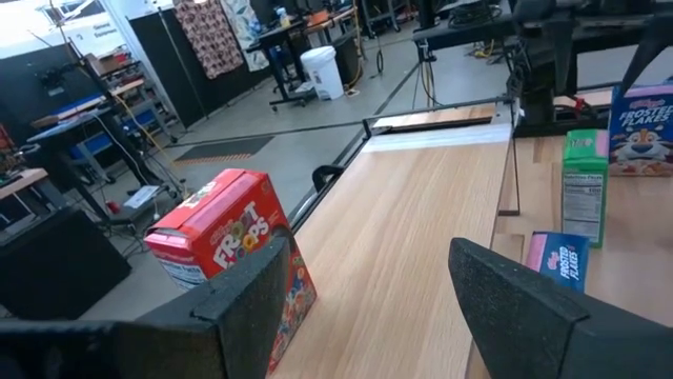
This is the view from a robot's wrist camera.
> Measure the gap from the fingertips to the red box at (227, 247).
4.5 inches
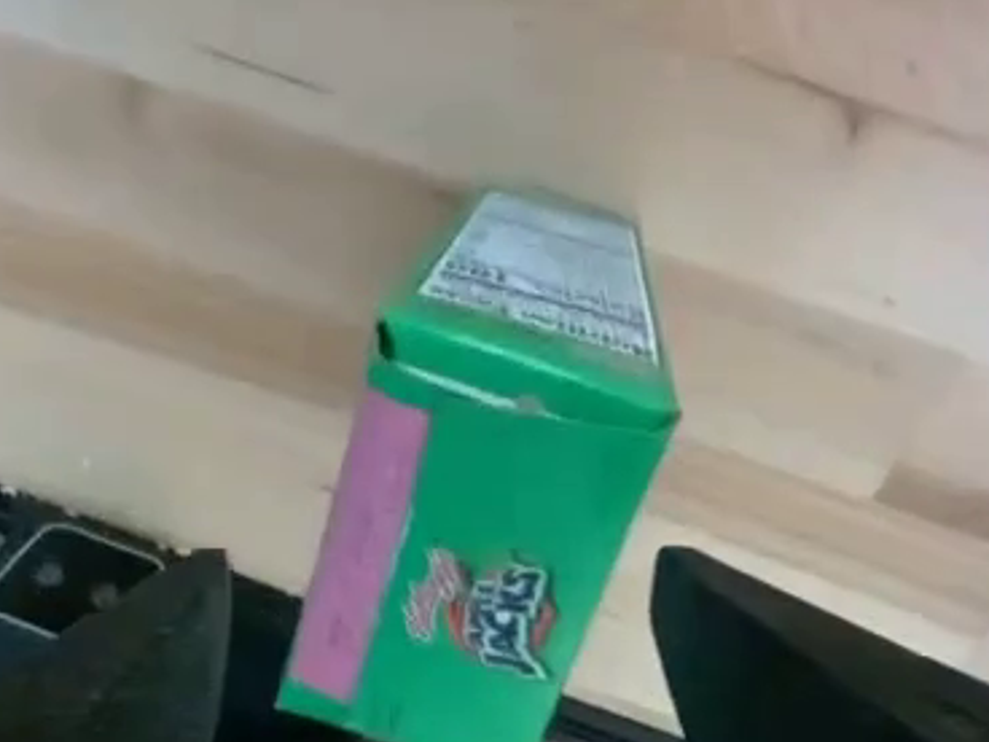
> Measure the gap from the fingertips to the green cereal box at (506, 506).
0.8 inches
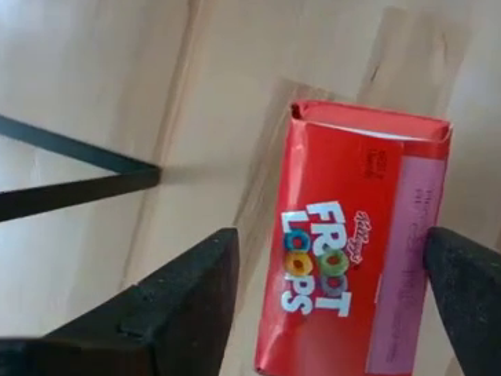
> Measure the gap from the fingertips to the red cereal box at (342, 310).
0.6 inches
